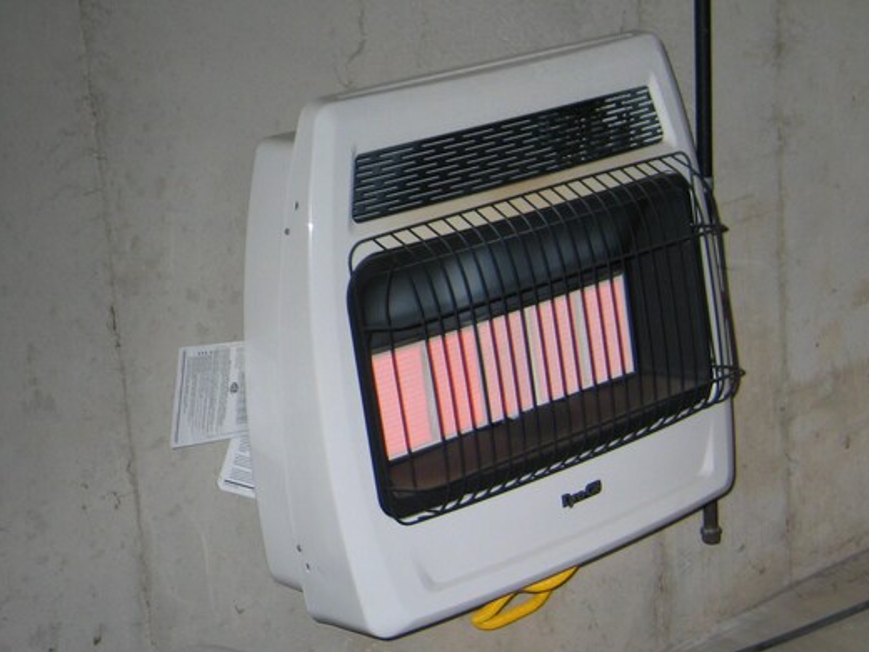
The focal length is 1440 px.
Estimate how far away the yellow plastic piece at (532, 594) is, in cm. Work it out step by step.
Edge pixels: (470, 618), (575, 572)
True span ≈ 16.2 cm
Span in the image = √((575 − 470)² + (618 − 572)²) = 115 px
Distance from the camera = focal length × true span / span in the image = 1440 × 16.2 / 115 = 202.9 cm
